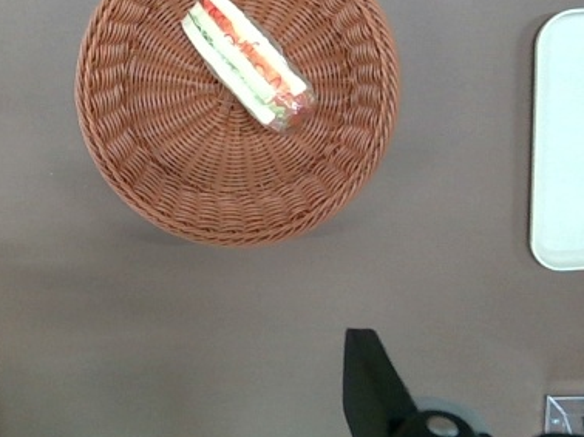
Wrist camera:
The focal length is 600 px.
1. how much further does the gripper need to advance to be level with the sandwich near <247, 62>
342 millimeters.
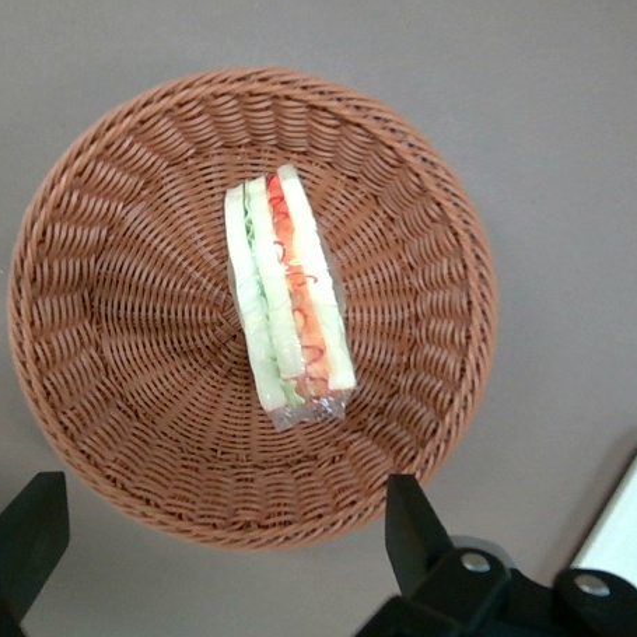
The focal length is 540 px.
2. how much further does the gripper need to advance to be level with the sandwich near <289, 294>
111 millimeters.
